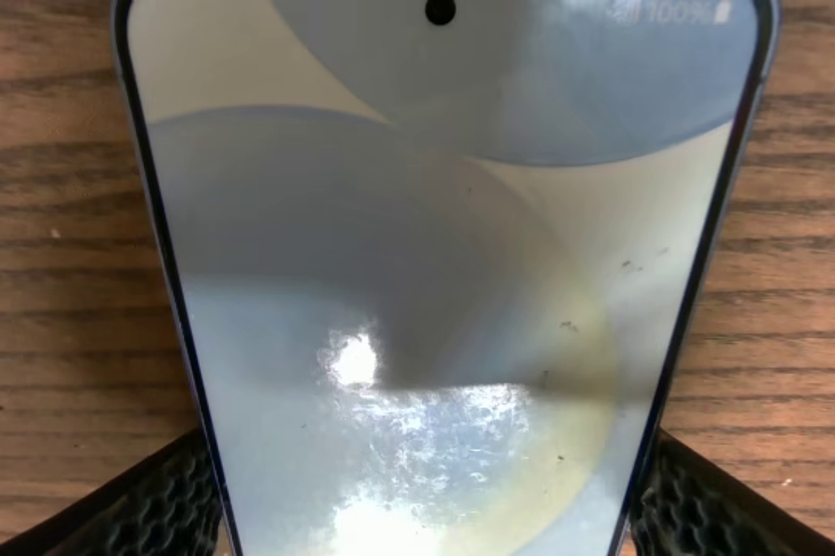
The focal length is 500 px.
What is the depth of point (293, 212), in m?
0.069
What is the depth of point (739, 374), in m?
0.088
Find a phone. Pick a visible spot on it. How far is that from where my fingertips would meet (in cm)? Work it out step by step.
Where the fingertips would meet: at (403, 456), depth ≈ 9.5 cm
Phone: at (439, 167), depth ≈ 6.6 cm
Ahead = object depth − fingertip depth = 6.6 − 9.5 = -2.9 cm
Right of the fingertips ≈ 0.5 cm
Down from the fingertips ≈ -4.8 cm
Straight-line distance = √(ahead² + right² + down²) = √((-2.9)² + 0.5² + (-4.8)²) = 5.6 cm
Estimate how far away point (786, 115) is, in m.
0.068
